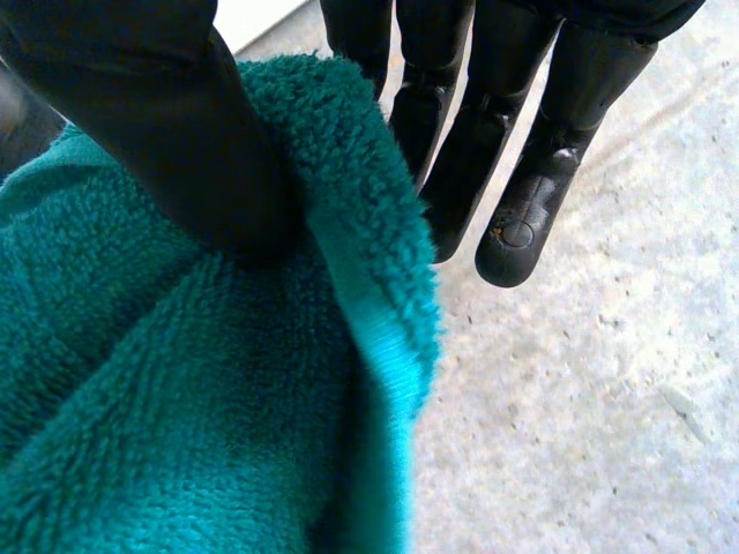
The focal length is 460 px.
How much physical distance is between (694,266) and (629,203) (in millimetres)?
112

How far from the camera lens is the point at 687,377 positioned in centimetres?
54.9

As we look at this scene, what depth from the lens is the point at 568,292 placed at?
0.607 meters

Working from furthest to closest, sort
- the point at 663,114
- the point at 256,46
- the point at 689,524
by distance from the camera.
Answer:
the point at 256,46 > the point at 663,114 > the point at 689,524

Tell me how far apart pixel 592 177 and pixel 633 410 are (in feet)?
1.034

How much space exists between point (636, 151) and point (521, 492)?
1.590 ft

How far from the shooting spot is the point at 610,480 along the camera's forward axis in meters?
0.543

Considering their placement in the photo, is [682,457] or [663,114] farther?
[663,114]

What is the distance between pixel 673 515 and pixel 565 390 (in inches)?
6.83

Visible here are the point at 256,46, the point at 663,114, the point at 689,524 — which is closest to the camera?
the point at 689,524

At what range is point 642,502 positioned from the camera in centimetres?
52.9

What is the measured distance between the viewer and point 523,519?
55.5 cm

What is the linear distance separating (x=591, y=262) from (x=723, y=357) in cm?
18.5

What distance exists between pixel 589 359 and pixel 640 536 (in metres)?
0.205

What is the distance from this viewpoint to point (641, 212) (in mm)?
609

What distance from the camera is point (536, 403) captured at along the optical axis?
58.4 cm

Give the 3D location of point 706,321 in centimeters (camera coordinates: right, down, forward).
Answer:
(42.2, 6.0, 55.9)

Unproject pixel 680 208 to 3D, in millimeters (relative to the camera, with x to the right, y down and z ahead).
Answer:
(418, -86, 598)

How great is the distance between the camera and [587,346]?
0.585 meters

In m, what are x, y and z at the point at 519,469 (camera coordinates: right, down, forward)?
(0.193, 0.247, 0.570)

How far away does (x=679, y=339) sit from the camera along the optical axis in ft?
1.839

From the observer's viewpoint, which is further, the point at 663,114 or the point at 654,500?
the point at 663,114
